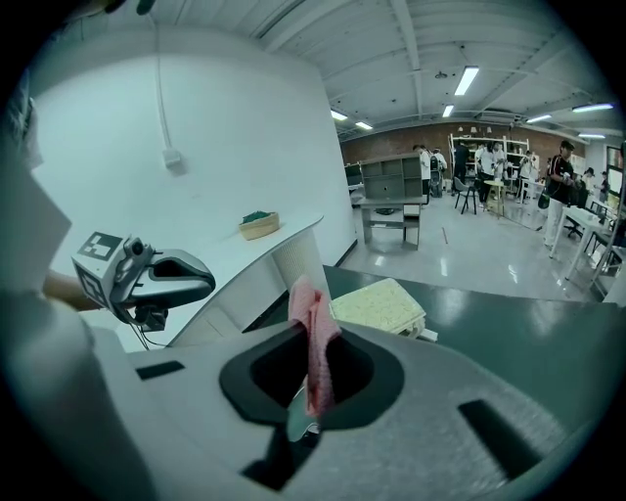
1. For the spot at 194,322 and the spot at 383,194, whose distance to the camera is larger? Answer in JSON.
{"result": "spot at 383,194"}
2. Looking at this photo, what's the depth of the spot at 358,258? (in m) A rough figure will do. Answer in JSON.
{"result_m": 2.2}
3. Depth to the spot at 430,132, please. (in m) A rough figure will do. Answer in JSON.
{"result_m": 3.2}
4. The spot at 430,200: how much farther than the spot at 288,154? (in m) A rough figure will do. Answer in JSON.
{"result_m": 2.3}
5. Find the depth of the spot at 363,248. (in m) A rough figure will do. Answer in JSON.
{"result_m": 2.4}
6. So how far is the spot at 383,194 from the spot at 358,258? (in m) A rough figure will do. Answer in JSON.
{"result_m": 1.1}
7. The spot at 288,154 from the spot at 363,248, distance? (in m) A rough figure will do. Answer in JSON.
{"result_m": 1.8}
